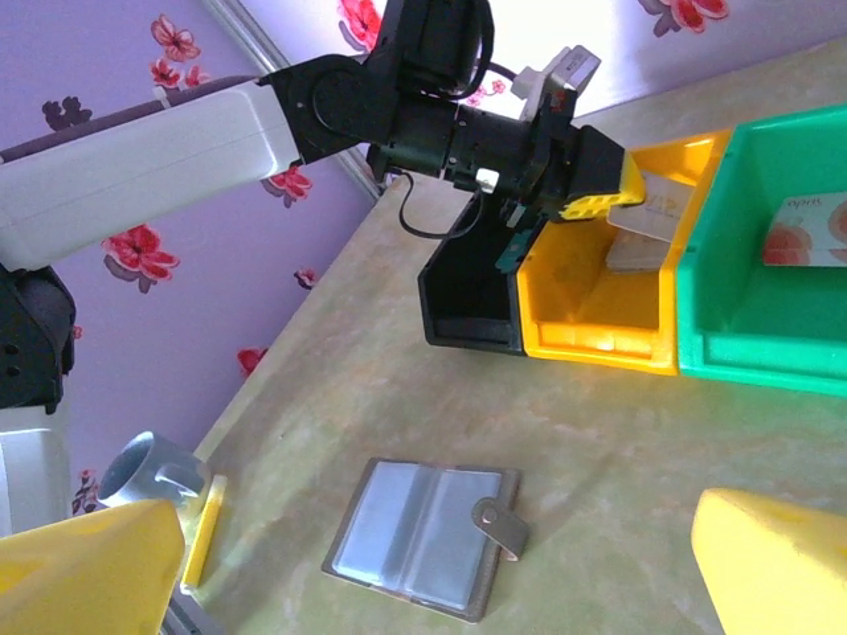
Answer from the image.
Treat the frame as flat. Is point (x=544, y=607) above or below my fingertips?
below
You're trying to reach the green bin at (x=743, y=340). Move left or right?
right
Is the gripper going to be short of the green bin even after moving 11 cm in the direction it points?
yes
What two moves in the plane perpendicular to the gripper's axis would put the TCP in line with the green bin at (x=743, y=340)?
right by 17.7 cm, down by 6.1 cm
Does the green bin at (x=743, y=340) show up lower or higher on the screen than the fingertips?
higher
